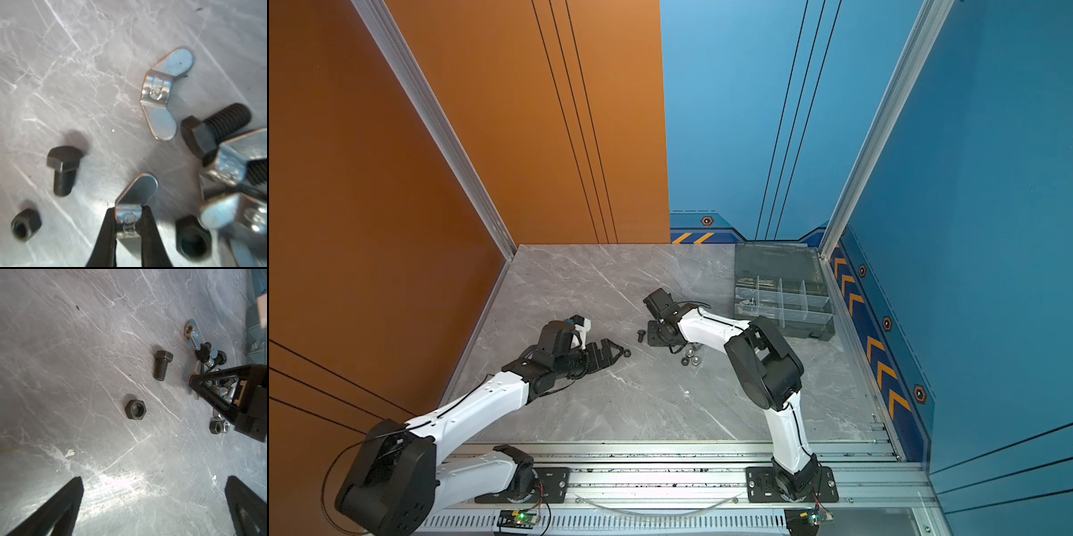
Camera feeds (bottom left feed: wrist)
whats the distance gripper tips -> the black nut at x=135, y=409
Options: 9.3cm | 4.3cm
9.3cm
how far is the black screw at x=162, y=365 in front of gripper along the direction its pointing
Options: 7.0cm | 12.6cm
12.6cm
distance left right from fingers to the black screw at x=162, y=365 in centimetres?
Right: 1.2cm.
